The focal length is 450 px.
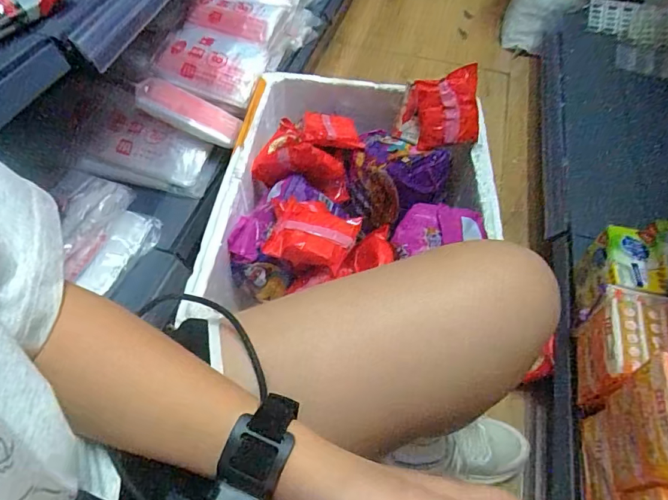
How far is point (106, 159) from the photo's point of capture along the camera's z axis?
83.8 centimetres

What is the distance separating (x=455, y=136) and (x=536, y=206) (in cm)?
41.8

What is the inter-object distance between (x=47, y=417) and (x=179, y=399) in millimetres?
69

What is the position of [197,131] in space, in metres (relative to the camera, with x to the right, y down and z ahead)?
(-0.252, -0.220, 0.837)

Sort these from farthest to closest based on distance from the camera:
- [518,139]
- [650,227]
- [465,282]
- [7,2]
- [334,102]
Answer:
[518,139] > [334,102] > [650,227] > [7,2] > [465,282]

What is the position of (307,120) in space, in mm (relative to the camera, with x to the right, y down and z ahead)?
(-52, -252, 879)

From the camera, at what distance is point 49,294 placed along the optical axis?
27.8cm

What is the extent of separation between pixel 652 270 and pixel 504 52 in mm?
1243

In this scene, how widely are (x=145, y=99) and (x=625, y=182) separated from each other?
98.7 cm

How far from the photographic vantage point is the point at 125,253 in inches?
28.49

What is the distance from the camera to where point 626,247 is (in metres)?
0.672

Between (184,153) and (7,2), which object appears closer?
(7,2)

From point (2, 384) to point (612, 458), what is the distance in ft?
2.037

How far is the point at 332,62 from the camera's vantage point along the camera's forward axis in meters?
1.516

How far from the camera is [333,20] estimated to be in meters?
1.418

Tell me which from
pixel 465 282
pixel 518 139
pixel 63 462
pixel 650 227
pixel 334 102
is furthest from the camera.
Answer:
pixel 518 139

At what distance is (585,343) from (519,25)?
4.247ft

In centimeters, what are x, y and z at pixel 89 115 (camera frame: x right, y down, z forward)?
(-44.3, -24.5, 82.0)

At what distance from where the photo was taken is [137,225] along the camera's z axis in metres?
0.739

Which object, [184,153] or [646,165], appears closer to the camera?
[184,153]

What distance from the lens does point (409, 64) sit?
1.515m

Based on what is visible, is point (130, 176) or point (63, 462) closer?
point (63, 462)

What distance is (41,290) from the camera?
0.275 metres
